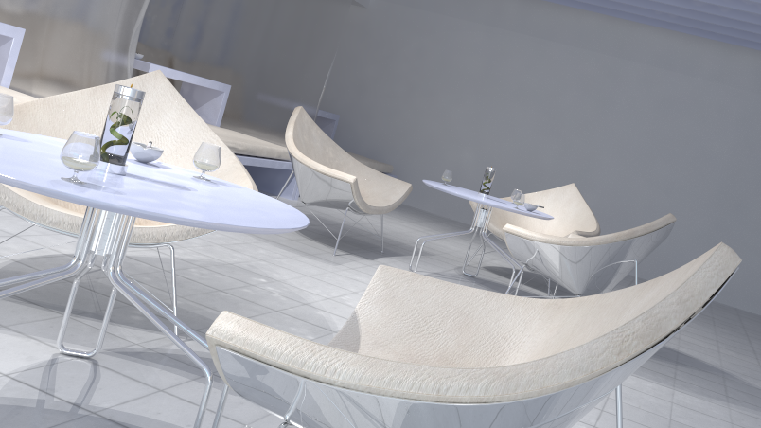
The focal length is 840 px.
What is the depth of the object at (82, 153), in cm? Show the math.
Opposite edges: (78, 130), (78, 182)
True span ≈ 9.6 cm
Span in the image = 182 - 130 = 52 px
Depth = focal length * true span / span in the image = 840 * 9.6 / 52 = 155.1 cm
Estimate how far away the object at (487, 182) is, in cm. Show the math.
Opposite edges: (491, 166), (484, 194)
True span ≈ 17.4 cm
Span in the image = sqrt((491 - 484)^2 + (194 - 166)^2) = 29 px
Depth = focal length * true span / span in the image = 840 * 17.4 / 29 = 504.0 cm
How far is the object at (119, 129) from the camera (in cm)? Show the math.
Opposite edges: (131, 87), (110, 169)
True span ≈ 18.3 cm
Span in the image = sqrt((131 - 110)^2 + (169 - 87)^2) = 85 px
Depth = focal length * true span / span in the image = 840 * 18.3 / 85 = 180.8 cm
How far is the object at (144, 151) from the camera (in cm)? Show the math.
Opposite edges: (130, 151), (163, 151)
True span ≈ 8.3 cm
Span in the image = 163 - 130 = 33 px
Depth = focal length * true span / span in the image = 840 * 8.3 / 33 = 211.3 cm
